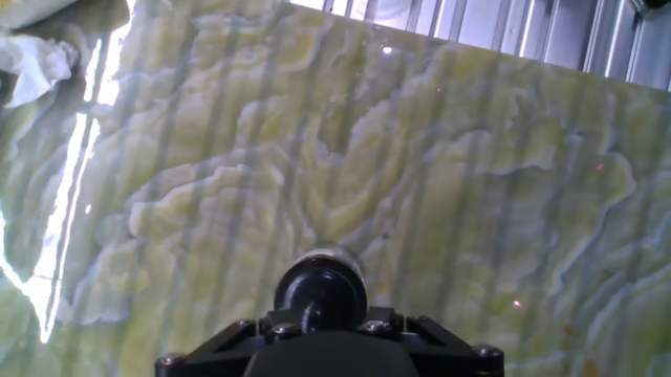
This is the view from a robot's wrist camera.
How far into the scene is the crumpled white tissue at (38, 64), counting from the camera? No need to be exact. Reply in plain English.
Seen from the camera, the crumpled white tissue at (38, 64) lies at a depth of 417 millimetres.

